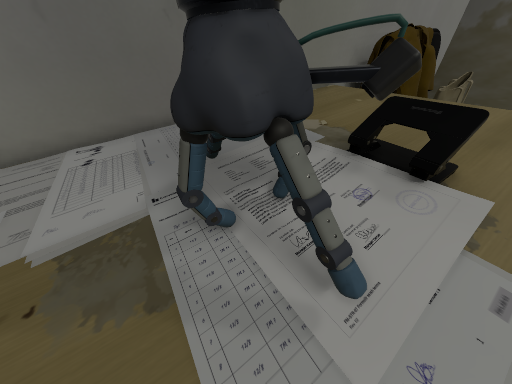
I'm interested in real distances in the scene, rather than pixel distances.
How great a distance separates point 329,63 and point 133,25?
57.0 cm

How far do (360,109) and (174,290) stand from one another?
52.0 cm

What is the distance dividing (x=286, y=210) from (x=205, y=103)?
14.2 centimetres

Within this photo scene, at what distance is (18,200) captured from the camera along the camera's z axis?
263 millimetres

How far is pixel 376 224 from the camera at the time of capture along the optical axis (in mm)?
182

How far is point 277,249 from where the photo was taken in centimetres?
16.7

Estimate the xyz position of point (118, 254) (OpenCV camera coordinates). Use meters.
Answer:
(-0.135, 0.061, 0.180)

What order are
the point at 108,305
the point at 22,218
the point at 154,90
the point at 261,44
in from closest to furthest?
the point at 261,44 < the point at 108,305 < the point at 22,218 < the point at 154,90

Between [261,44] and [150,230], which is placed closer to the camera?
[261,44]

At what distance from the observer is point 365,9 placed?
0.591 meters

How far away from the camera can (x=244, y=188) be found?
0.789 feet

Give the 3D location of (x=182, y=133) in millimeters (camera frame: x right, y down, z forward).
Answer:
(-49, -39, 122)

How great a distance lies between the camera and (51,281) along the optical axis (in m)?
0.163

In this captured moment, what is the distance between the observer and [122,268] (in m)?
0.168

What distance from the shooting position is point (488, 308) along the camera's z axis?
123 millimetres

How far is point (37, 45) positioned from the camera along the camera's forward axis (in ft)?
0.987

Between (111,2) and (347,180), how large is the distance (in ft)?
1.611

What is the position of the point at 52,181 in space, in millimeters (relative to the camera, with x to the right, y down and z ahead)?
(-330, -17, 297)

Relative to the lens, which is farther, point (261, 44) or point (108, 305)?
point (108, 305)

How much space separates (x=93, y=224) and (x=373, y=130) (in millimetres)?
364

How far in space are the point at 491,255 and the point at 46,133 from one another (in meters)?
0.659

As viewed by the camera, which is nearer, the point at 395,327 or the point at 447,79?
the point at 395,327

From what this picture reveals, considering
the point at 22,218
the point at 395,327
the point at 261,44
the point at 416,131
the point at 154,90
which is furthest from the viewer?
the point at 154,90
